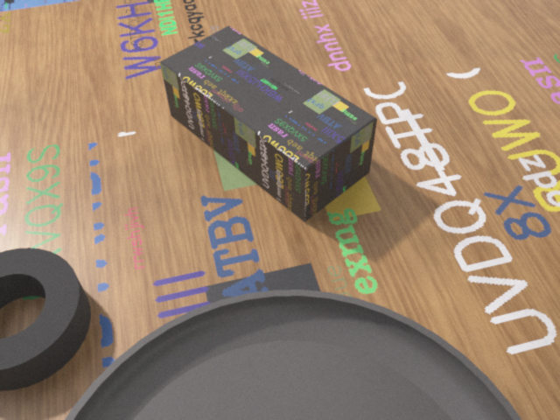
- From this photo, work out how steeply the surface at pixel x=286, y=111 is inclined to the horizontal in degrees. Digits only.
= 0
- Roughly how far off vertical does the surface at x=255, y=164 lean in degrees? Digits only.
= 0
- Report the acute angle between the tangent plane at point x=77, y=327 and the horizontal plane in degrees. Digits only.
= 90
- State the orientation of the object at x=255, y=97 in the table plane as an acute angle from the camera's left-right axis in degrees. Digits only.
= 47
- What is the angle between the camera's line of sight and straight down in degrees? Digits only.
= 40
